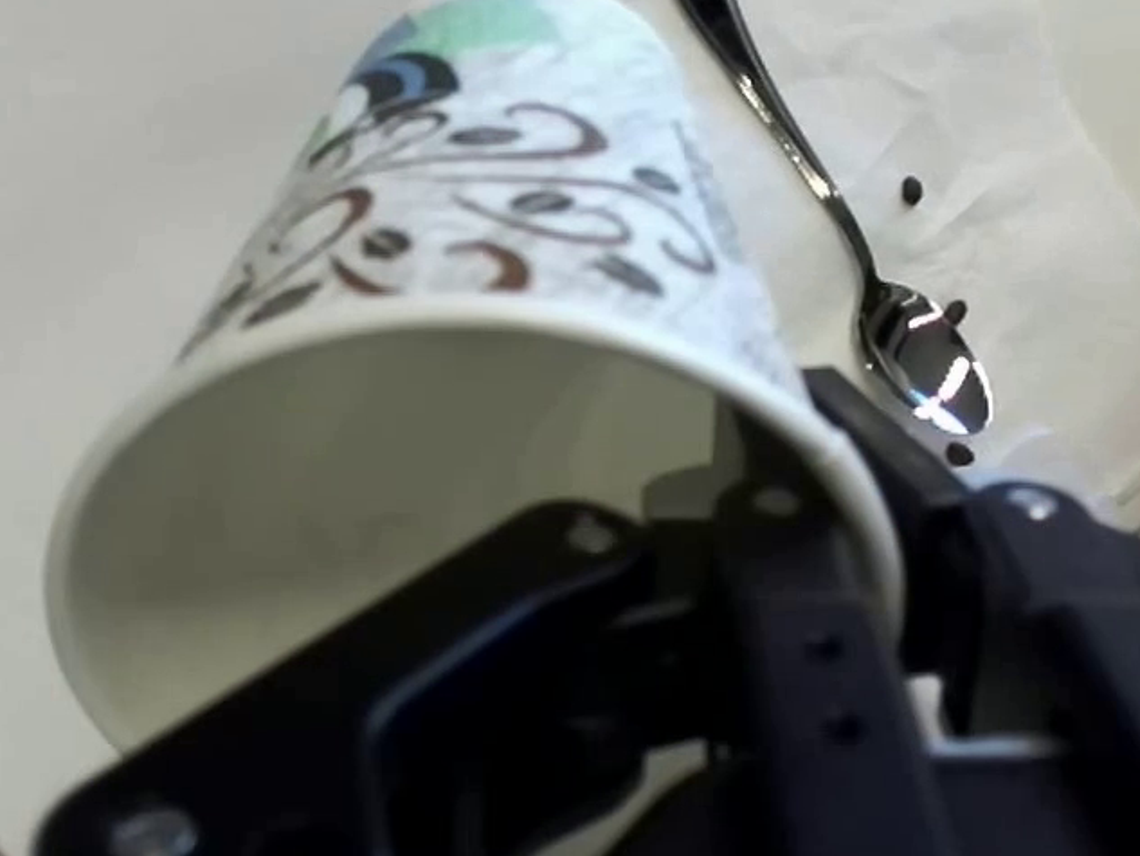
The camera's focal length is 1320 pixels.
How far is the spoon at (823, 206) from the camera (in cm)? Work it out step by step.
True size ≈ 16.3 cm
Endpoints: (677, 0), (981, 429)
Apparent size = sqrt((981 - 677)^2 + (429 - 0)^2) = 526 px
Distance from the camera = focal length * true size / apparent size = 1320 * 16.3 / 526 = 40.9 cm
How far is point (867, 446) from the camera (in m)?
0.150
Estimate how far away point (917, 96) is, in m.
0.422
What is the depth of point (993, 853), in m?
0.086
